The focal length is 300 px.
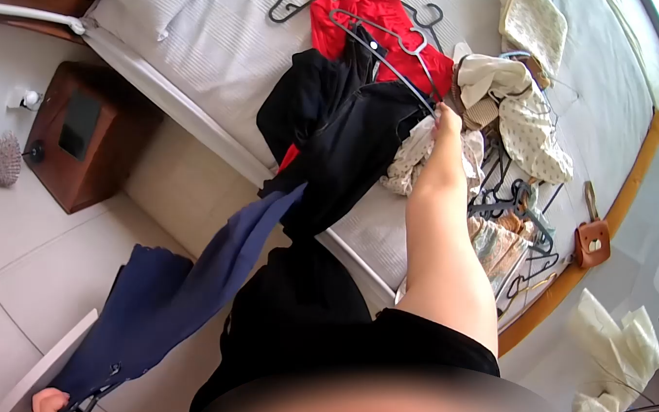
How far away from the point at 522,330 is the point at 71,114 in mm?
2055

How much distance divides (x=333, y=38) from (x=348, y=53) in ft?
0.20

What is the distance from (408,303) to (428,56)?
704 millimetres

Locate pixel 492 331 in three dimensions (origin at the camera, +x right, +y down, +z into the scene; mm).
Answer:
(151, 104, 219)

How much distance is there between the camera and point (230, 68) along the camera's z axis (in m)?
0.70

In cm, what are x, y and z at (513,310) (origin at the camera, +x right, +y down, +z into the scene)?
(73.5, 36.9, 94.3)

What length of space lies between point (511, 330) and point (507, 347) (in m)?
0.12

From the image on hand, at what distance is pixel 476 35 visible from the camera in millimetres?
701

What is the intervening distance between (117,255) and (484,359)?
1006mm

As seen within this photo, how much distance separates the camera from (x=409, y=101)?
701 millimetres

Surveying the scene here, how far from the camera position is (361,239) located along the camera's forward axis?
34.62 inches

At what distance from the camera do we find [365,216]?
85.6 cm

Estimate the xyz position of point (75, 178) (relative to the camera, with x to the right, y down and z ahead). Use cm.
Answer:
(-97.0, -13.9, 83.8)

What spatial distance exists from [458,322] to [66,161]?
1.31 metres

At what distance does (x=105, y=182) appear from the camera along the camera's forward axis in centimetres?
105.4

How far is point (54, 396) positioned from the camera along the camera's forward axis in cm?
17.0

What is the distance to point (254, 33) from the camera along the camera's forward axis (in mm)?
690

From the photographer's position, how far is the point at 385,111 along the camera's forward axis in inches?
27.75
